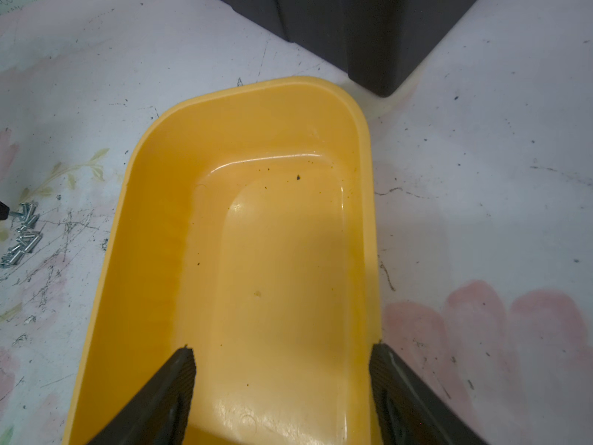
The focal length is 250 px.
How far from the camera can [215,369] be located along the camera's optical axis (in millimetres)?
181

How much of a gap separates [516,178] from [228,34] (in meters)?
0.299

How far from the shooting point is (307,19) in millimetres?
197

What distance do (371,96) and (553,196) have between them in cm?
13.4

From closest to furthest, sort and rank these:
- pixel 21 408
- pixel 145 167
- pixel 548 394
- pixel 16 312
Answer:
pixel 548 394
pixel 145 167
pixel 21 408
pixel 16 312

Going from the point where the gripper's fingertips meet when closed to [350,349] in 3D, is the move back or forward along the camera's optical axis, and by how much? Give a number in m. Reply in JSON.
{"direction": "forward", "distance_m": 0.067}

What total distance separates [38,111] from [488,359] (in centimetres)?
58.0

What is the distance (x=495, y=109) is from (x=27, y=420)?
1.499 feet

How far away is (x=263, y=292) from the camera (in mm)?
187

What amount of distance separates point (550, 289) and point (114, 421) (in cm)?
21.0

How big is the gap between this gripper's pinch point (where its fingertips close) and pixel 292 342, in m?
0.082

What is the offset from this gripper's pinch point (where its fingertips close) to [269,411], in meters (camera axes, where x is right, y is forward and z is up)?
(-0.012, 0.070, -0.067)

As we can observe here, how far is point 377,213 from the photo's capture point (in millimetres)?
186

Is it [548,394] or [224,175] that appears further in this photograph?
[224,175]

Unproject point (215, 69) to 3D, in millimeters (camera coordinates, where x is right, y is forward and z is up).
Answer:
(-90, 268, 158)

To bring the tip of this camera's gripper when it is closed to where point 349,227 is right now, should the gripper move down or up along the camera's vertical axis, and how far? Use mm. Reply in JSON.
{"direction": "up", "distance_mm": 46}

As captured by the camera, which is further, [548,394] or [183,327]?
[183,327]

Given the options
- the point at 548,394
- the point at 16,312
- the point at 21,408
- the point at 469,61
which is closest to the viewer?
the point at 548,394

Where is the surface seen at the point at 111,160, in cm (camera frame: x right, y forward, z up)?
(-21.7, 27.5, 6.8)

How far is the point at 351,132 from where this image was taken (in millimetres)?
145

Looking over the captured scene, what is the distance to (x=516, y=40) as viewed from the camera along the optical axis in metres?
0.193

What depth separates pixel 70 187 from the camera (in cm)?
28.1

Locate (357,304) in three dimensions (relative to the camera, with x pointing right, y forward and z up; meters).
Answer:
(0.038, 0.165, -0.049)

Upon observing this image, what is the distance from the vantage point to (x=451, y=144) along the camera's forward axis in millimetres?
185

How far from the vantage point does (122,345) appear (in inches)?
6.19

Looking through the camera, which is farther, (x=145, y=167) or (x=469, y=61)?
(x=469, y=61)

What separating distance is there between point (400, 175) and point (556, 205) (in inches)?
3.43
